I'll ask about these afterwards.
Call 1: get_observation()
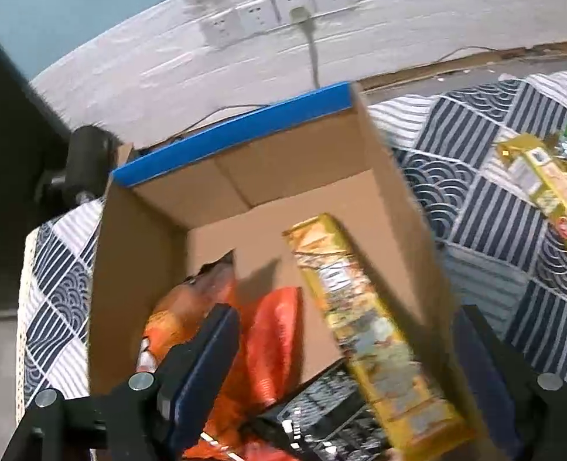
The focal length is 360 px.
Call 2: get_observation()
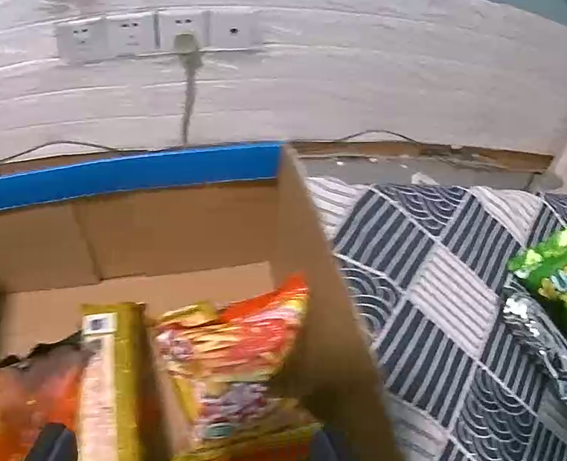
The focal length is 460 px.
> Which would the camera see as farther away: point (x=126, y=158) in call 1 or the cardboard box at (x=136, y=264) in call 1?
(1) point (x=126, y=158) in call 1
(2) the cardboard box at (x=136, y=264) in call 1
(1)
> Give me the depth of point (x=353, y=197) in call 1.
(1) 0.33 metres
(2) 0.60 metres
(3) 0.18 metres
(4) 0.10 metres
(1)
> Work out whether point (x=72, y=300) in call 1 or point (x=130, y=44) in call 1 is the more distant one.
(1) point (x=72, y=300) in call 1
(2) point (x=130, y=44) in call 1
(2)
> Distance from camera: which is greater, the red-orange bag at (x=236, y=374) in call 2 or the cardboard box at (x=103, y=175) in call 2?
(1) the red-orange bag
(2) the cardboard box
(2)
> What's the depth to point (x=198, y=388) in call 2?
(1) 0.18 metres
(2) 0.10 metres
(1)
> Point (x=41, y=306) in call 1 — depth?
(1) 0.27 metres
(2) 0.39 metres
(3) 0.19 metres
(2)
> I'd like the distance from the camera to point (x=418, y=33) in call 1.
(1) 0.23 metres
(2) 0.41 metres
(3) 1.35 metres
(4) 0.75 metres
(4)
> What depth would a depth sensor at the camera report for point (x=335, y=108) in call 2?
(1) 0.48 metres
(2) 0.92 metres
(2)
